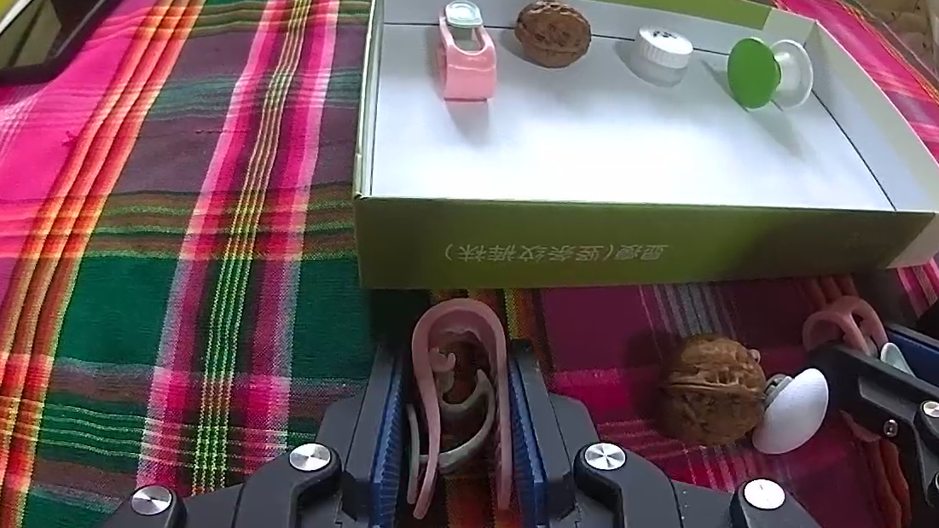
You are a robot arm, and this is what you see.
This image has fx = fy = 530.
Query: Estimate the distance that separates the pink clip seen at x=465, y=72 and the walnut seen at x=550, y=29. Use centimeters. Leave out the unit.
Result: 4.5
Query: width check, the pink clip seen at x=465, y=72 vs 1 cm: is it wider
Answer yes or no.
Result: yes
Query: Work out how far the walnut seen at x=550, y=29 is from the camera's viewpoint. Use centimeters. Leave out the unit.
Result: 20.1
